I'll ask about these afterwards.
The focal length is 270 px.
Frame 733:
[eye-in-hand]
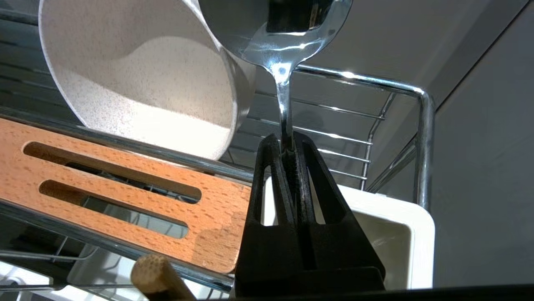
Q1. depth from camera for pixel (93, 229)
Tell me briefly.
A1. The image puts pixel (93, 229) at a depth of 0.146 metres.

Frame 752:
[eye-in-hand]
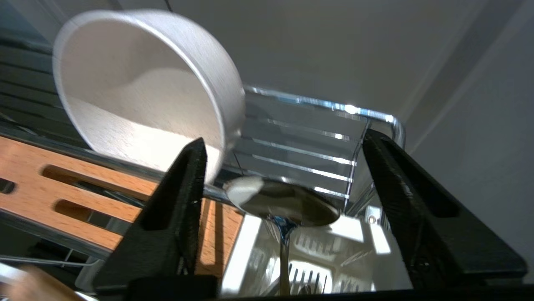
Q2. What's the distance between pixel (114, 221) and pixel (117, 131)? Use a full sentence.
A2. Measured in 3D, the distance from pixel (114, 221) to pixel (117, 131) is 0.071 metres.

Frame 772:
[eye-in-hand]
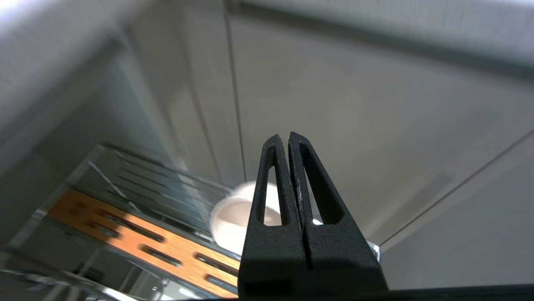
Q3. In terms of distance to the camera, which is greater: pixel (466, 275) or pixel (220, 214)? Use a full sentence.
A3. Of the pair pixel (466, 275) and pixel (220, 214), the one farther out is pixel (466, 275).

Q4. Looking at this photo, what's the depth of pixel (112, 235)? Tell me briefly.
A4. From the lens, pixel (112, 235) is about 0.379 metres away.

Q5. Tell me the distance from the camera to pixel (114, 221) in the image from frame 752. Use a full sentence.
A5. The camera sees pixel (114, 221) in the image from frame 752 at a depth of 0.182 metres.

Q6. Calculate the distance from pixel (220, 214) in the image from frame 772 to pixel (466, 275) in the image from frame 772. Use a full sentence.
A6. As the crow flies, pixel (220, 214) in the image from frame 772 to pixel (466, 275) in the image from frame 772 is 0.464 metres.

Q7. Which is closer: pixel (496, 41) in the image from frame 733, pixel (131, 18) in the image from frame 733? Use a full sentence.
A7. In the depth comparison of pixel (496, 41) in the image from frame 733 and pixel (131, 18) in the image from frame 733, the closer one is pixel (131, 18) in the image from frame 733.

